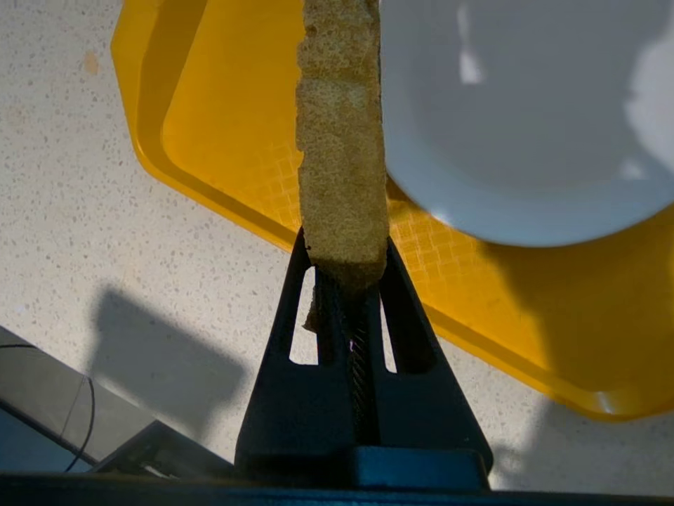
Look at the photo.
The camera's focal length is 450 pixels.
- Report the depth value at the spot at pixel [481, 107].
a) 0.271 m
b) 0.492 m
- a
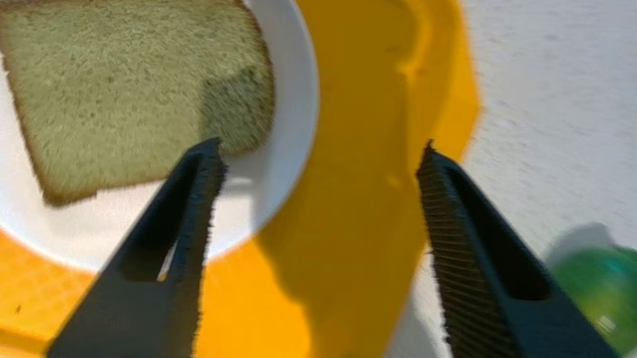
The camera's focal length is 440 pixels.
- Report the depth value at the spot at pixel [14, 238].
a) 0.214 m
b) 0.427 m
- a
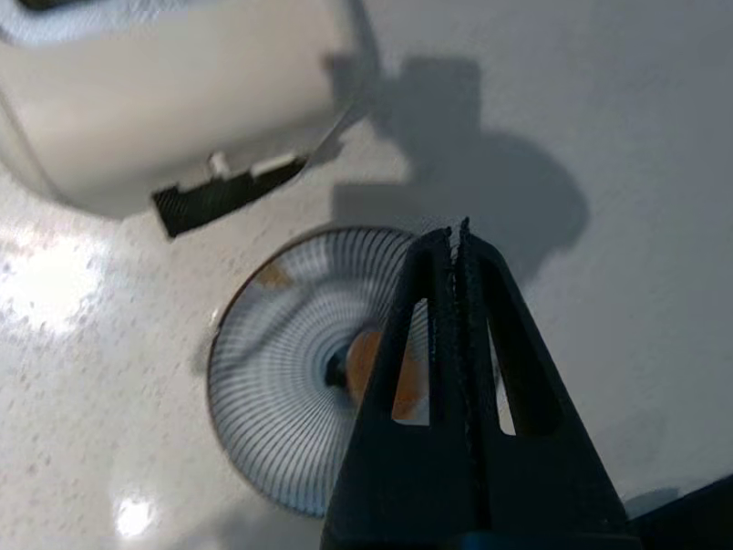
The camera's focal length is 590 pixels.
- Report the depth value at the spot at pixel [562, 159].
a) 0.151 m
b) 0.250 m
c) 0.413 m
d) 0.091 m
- c
